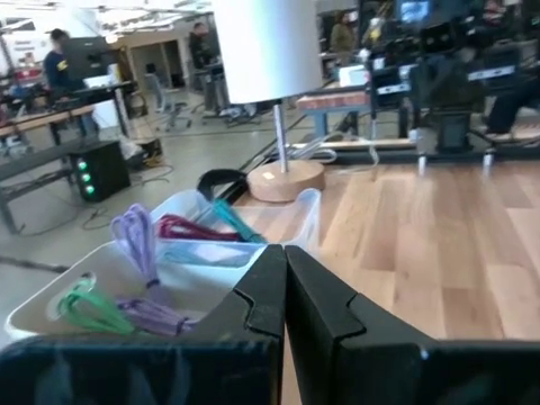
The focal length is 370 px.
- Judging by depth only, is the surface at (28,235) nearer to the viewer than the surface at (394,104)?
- No.
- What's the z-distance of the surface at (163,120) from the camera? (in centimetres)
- 574 centimetres.
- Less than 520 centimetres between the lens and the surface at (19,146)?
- Yes.
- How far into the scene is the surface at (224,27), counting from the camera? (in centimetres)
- 56 centimetres.
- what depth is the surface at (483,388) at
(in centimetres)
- 4 centimetres.
